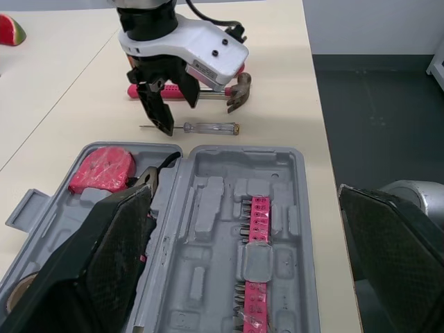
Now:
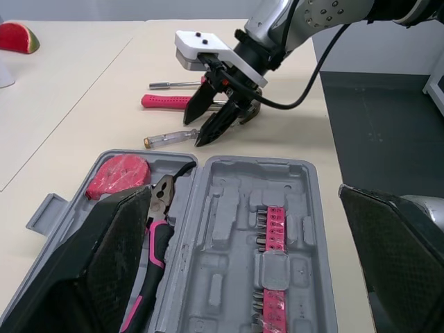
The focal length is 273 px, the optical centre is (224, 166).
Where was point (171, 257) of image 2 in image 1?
[152, 250]
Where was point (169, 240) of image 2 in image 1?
[151, 233]
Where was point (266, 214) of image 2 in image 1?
[250, 205]
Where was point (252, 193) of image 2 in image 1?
[236, 183]
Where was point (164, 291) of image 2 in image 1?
[144, 285]
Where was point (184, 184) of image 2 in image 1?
[168, 175]
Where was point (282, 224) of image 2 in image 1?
[266, 214]
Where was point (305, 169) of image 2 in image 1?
[292, 157]
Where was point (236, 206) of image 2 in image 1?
[221, 197]
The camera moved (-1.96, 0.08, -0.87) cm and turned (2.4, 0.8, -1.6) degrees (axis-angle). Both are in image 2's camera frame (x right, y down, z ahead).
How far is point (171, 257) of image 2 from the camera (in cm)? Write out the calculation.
In image 1: (152, 250)
Lens distortion: small
Without the rotation = (152, 250) rotated by (-2.4, -0.8, 1.6) degrees = (144, 261)
Shift in x = 144 - 171 = -27 px
Pixels from centre = 144 - 224 = -80 px
Depth = (focal length * move right - pixels from centre * move ahead) / shift = (273 * (-1.96) - (-80) * (-0.87)) / (-27) = (-535.08 - 69.6) / (-27) = -604.68 / (-27) = 22.4 cm
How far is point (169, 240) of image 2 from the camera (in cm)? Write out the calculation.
In image 1: (151, 233)
Lens distortion: small
Without the rotation = (151, 233) rotated by (-2.4, -0.8, 1.6) degrees = (144, 243)
Shift in x = 144 - 169 = -25 px
Pixels from centre = 144 - 224 = -80 px
Depth = (focal length * move right - pixels from centre * move ahead) / shift = (273 * (-1.96) - (-80) * (-0.87)) / (-25) = (-535.08 - 69.6) / (-25) = -604.68 / (-25) = 24.2 cm
